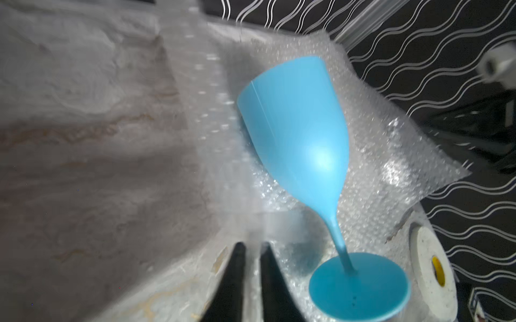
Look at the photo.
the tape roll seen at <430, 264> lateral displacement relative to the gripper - right by 11.0 in
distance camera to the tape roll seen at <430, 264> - 11.3 in
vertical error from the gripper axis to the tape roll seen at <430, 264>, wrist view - down by 7.4 in
